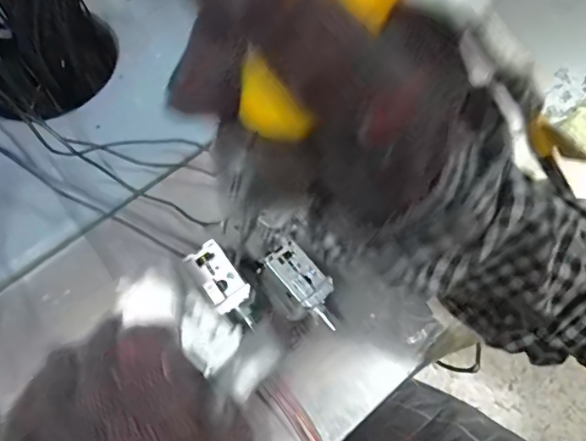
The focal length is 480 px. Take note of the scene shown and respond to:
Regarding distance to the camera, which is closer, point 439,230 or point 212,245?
point 439,230

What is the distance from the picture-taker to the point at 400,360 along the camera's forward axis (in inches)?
12.37

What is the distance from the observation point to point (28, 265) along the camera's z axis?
348 mm

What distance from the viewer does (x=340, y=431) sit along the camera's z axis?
301 mm

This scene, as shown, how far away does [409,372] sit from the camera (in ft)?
1.026

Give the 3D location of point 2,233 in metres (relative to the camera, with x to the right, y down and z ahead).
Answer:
(-0.216, 0.010, 0.358)

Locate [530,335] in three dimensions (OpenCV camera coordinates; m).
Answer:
(0.133, 0.064, 0.269)

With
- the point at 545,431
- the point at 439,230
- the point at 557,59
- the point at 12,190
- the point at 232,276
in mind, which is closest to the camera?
the point at 439,230

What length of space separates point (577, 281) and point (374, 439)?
374 mm

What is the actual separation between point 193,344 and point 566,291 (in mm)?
186

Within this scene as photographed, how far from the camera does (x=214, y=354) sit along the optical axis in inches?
9.09

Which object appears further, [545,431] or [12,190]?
[545,431]

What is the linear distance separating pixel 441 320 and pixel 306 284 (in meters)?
0.111

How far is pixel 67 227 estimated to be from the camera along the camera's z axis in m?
0.361

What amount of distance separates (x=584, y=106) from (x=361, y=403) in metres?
0.299

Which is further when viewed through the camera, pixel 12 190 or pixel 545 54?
pixel 545 54

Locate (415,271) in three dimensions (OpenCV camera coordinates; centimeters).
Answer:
(5.4, 2.3, 21.1)

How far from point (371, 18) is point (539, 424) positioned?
1.319m

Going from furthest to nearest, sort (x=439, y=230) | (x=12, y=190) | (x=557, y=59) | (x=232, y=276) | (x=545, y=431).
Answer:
1. (x=545, y=431)
2. (x=557, y=59)
3. (x=12, y=190)
4. (x=232, y=276)
5. (x=439, y=230)

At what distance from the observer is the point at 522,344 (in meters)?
0.270

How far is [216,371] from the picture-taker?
22.9 centimetres

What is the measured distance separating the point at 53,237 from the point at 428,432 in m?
0.422

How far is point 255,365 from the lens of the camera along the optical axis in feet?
0.739
